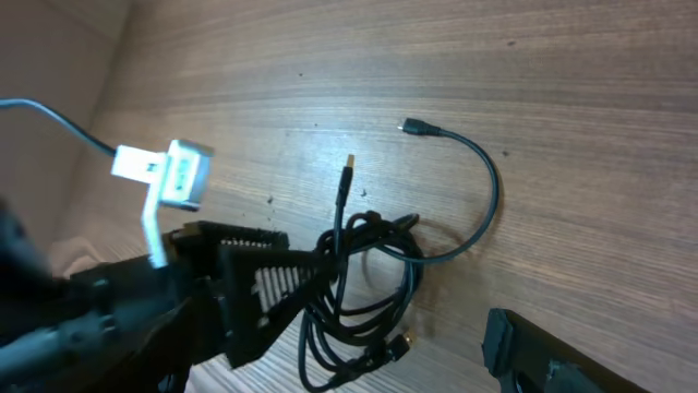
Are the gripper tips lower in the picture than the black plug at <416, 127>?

Yep.

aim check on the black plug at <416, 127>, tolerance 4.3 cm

Nope.

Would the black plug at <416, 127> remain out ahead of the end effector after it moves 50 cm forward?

Nope.

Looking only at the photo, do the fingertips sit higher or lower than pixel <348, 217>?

Lower.

